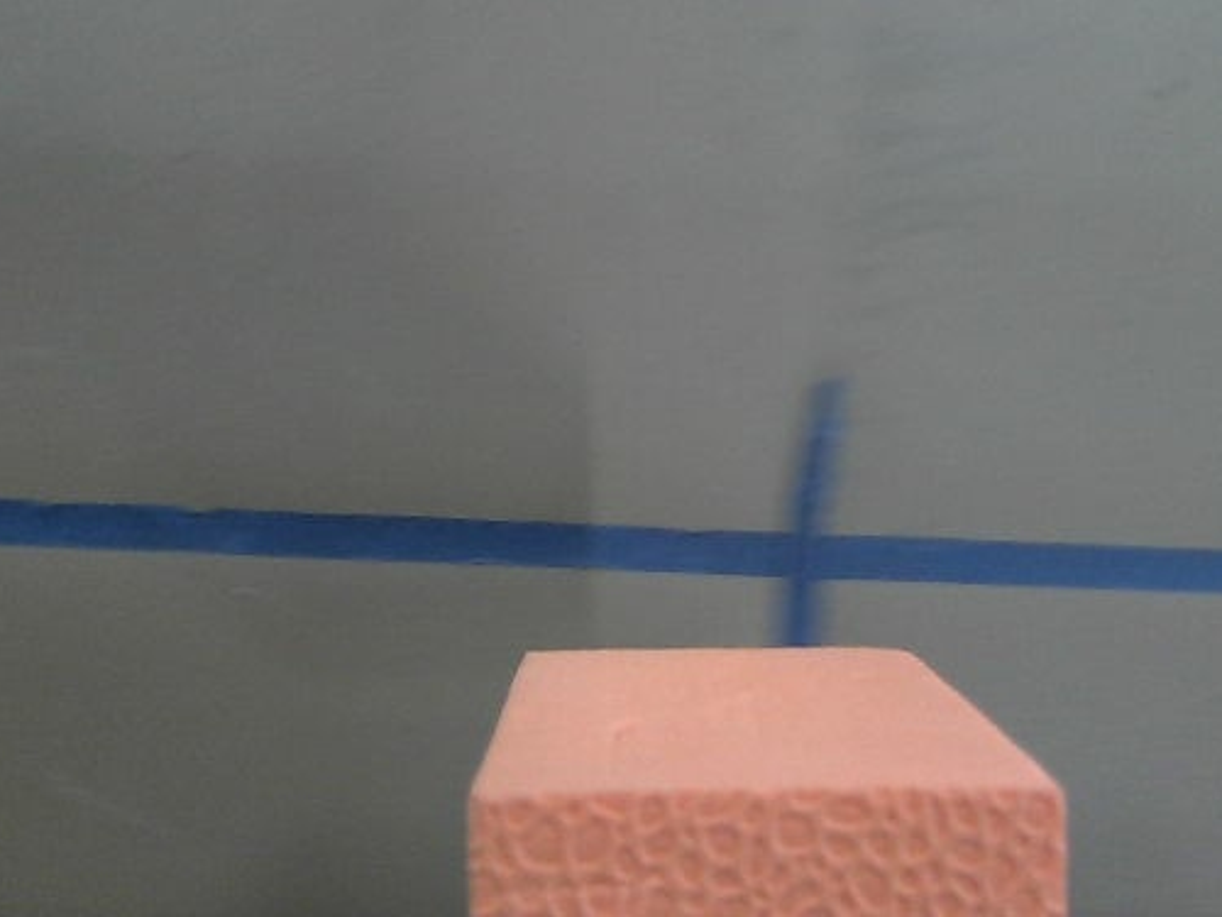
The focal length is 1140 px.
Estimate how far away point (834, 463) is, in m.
0.26
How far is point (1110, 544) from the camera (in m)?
0.26
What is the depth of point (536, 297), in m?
0.25
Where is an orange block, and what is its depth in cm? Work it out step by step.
Pixel: (690, 781)
Endpoints: (475, 782), (1052, 782)
Apparent size = 1052 - 475 = 577 px
Actual size ≈ 6.0 cm
Distance = focal length · actual size / apparent size = 1140 · 6.0 / 577 = 11.9 cm
